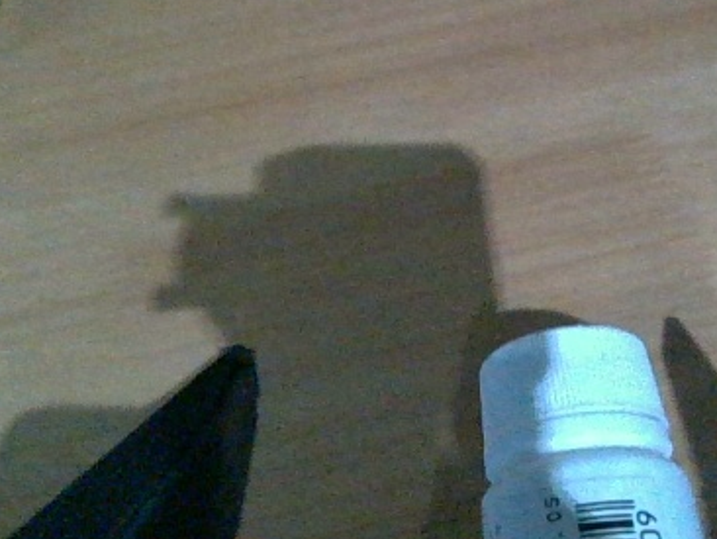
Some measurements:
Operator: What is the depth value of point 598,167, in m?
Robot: About 0.155 m
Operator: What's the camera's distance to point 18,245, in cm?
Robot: About 17.3 cm
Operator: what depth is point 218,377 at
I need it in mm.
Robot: About 95 mm
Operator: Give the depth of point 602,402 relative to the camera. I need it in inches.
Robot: About 4.1 in
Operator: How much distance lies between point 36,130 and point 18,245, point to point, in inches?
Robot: About 1.4 in
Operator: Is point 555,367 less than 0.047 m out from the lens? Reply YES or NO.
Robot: NO
